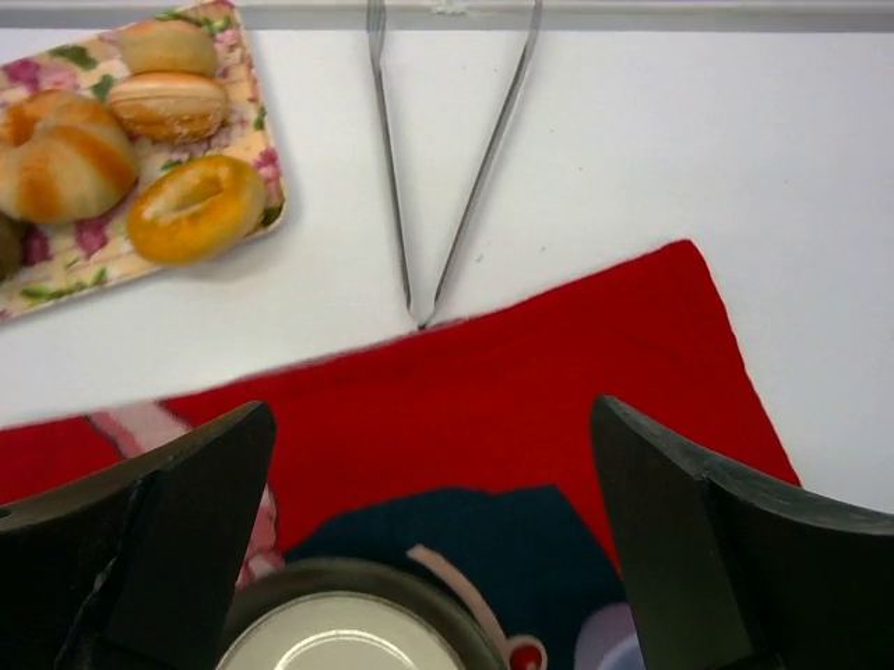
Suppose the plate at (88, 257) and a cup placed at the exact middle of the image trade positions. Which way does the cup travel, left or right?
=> left
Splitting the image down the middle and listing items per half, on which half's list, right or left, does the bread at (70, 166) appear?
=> left
